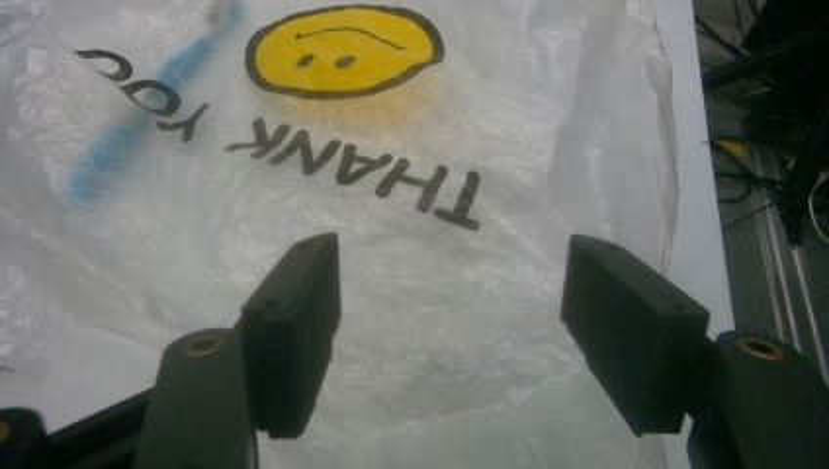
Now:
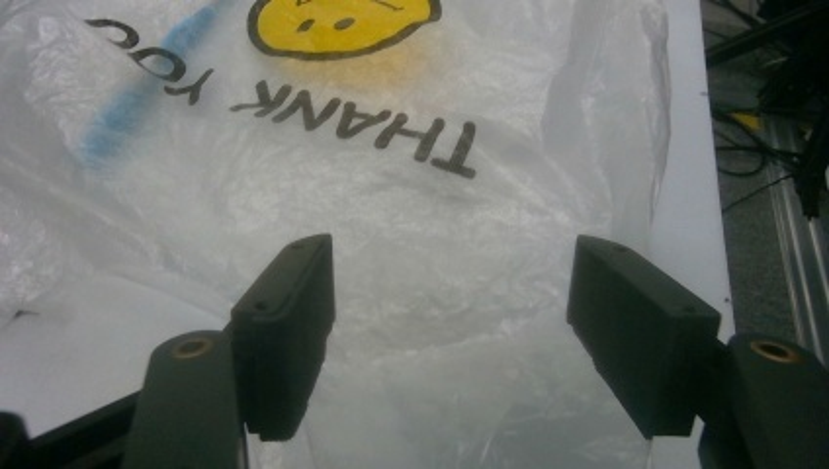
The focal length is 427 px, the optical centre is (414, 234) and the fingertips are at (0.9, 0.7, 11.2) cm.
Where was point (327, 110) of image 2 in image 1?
[326, 152]
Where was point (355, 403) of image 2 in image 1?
out of view
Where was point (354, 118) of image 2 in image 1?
[355, 162]
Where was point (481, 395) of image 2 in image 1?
out of view
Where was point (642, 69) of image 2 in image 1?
[649, 124]
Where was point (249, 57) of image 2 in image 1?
[246, 92]
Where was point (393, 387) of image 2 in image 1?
[394, 462]
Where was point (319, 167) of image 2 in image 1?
[318, 214]
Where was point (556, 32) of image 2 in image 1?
[561, 81]
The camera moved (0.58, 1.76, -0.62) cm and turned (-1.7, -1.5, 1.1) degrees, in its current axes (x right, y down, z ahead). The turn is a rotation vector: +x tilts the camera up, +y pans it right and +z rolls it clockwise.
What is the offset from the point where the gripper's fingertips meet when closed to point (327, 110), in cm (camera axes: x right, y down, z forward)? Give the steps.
Match in image 1: (326, 152)
Lens distortion: small
With the camera's turn undone = (326, 152) rotated by (1.7, 1.5, -1.1) degrees = (335, 141)
Parallax in y = 141 − 110 = 31 px
Pixels from centre = 141 − 234 = -93 px
Depth = (focal length × move down − pixels from centre × move ahead) / parallax = (427 × 1.76 − (-93) × (-0.62)) / 31 = (751.52 − 57.66) / 31 = 693.86 / 31 = 22.4 cm
Right of the camera = (x − centre x) × depth / focal length = (327 − 414) × 22.4 / 427 = -4.6 cm
Down from the camera = (y − centre y) × depth / focal length = (110 − 234) × 22.4 / 427 = -6.5 cm
Offset = (right, down, depth) − fingertips = (-4.6, -6.5, 22.4) − (0.9, 0.7, 11.2) = (-5.5, -7.2, 11.2) cm
Between the fingers? no
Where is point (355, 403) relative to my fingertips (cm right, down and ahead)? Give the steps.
Match in image 1: out of view, so can't triangulate
Estimated depth ≈ 14.4 cm
Right of the camera = (x − centre x) × depth / focal length = (355 − 414) × 14.4 / 427 = -2.0 cm
Down from the camera = (y − centre y) × depth / focal length = (403 − 234) × 14.4 / 427 = 5.7 cm
Offset = (right, down, depth) − fingertips = (-2.0, 5.7, 14.4) − (0.9, 0.7, 11.2) = (-2.9, 5.0, 3.2) cm
Between the fingers? no
